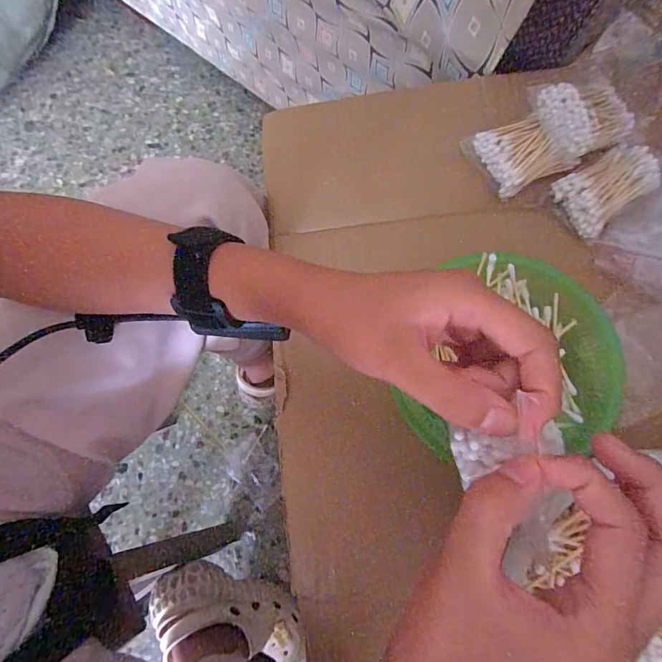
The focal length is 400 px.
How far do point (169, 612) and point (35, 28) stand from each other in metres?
1.240

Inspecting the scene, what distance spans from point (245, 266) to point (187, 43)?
39.67 inches

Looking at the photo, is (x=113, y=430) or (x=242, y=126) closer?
(x=113, y=430)

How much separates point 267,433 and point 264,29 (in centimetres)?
72.1

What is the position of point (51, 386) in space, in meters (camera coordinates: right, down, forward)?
(-0.214, 0.043, 0.308)

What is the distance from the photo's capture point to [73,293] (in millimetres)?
269

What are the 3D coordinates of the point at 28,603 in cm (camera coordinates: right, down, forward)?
(-24.7, 22.2, 32.8)

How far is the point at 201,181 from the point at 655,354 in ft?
1.244

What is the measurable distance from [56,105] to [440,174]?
1.067m

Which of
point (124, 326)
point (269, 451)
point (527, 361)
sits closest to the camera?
point (527, 361)

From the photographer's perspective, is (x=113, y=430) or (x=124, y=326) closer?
(x=124, y=326)

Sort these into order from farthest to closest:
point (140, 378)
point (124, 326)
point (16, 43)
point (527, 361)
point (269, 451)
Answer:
point (16, 43) → point (269, 451) → point (140, 378) → point (124, 326) → point (527, 361)

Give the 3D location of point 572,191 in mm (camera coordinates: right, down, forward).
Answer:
(207, -119, 344)

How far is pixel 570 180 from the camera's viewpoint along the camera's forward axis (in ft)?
1.135

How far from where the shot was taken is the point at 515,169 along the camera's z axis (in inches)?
13.82

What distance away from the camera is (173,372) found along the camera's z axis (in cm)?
35.7

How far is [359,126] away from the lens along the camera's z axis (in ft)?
1.404

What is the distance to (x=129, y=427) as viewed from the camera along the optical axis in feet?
1.179

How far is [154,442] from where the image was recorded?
75.8 cm

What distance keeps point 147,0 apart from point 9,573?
1130 millimetres

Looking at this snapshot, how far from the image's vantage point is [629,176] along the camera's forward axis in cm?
33.6

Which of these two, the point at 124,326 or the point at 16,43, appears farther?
the point at 16,43

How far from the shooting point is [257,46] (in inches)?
29.52
